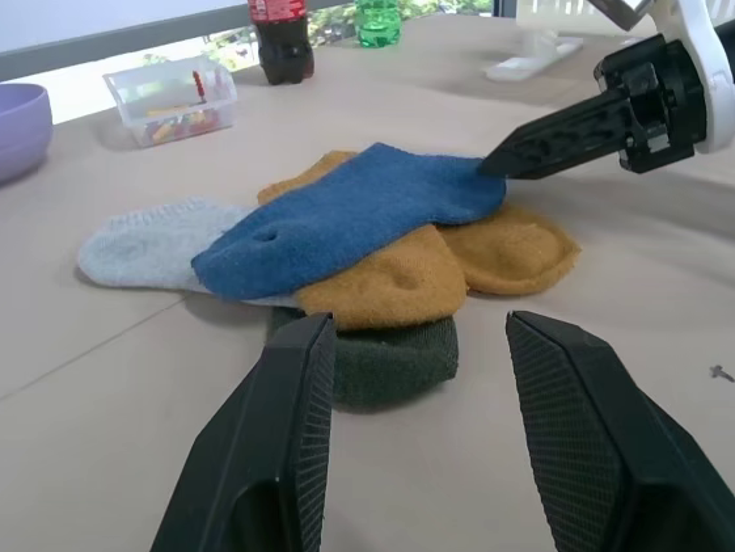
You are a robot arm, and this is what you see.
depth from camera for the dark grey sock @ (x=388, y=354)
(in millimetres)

about 184 mm

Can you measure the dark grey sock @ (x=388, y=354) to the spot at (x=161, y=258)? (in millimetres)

about 147 mm

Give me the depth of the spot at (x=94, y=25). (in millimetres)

about 634 mm

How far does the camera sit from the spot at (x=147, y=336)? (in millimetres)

about 229 mm

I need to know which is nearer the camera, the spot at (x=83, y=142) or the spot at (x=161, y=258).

the spot at (x=161, y=258)

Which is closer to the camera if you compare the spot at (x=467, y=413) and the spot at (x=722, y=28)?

the spot at (x=467, y=413)

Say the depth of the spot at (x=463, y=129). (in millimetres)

about 401 mm

